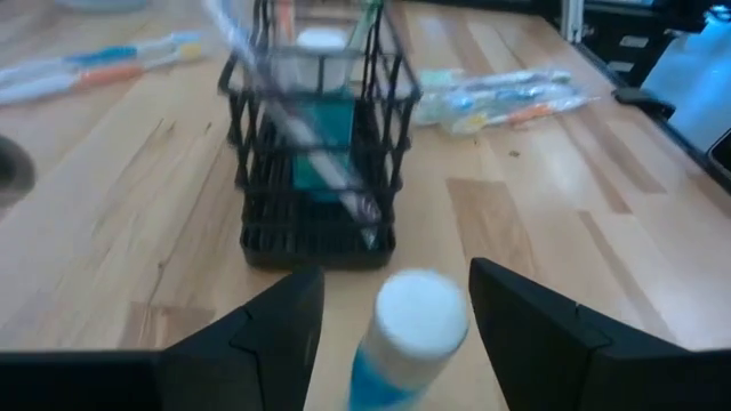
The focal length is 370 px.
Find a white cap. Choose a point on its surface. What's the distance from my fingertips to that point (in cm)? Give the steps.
Where the fingertips would meet: pixel (402, 273), depth ≈ 11.0 cm
White cap: pixel (423, 321), depth ≈ 8.9 cm
Forward = object depth - fingertip depth = 8.9 - 11.0 = -2.1 cm
Right of the fingertips ≈ 0.3 cm
Down from the fingertips ≈ 0.8 cm
Total distance = sqrt(forward^2 + right^2 + down^2) = sqrt((-2.1)^2 + 0.3^2 + 0.8^2) = 2.3 cm
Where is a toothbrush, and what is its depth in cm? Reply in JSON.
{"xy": [66, 81], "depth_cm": 30.2}
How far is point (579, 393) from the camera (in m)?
0.061
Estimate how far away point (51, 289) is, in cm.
17.7
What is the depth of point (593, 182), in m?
0.286
